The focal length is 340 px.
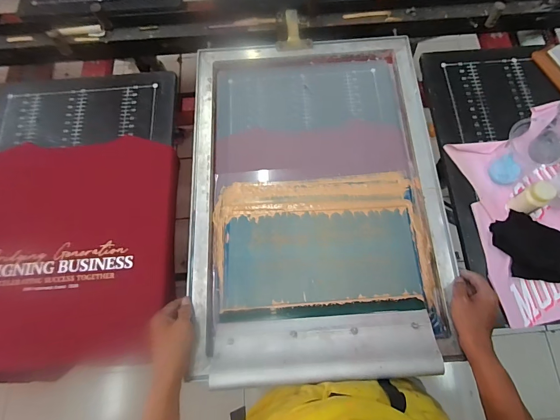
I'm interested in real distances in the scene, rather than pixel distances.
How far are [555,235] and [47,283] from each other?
915mm

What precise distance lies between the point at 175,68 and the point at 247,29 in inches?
43.27

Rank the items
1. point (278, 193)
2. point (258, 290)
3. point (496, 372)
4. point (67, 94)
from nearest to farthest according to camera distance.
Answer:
point (496, 372) → point (258, 290) → point (278, 193) → point (67, 94)

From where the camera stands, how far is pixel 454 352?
20.39 inches

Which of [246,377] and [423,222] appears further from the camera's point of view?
[423,222]

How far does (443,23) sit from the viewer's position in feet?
2.449

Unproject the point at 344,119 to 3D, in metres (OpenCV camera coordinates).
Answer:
(0.136, -0.189, 0.698)

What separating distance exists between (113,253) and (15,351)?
8.77 inches

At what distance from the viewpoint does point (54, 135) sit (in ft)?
2.468

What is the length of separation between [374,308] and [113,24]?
2.794ft

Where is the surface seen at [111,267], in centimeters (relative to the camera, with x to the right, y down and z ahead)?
(-30.2, 10.4, 64.1)

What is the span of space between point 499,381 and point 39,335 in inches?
29.07

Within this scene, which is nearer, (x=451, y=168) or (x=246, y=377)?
(x=246, y=377)

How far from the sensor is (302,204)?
2.126 feet

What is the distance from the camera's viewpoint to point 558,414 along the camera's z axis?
112.7 centimetres

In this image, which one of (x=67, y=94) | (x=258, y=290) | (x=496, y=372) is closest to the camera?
(x=496, y=372)

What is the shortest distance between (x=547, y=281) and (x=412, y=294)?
0.235 m

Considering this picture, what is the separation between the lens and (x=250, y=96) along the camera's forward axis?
0.732 metres

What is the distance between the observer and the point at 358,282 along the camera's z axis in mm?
597

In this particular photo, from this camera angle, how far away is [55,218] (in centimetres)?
69.2

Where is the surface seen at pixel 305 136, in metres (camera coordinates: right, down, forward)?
(0.055, -0.151, 0.697)

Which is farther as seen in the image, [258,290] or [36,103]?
[36,103]

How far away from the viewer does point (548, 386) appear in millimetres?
1159
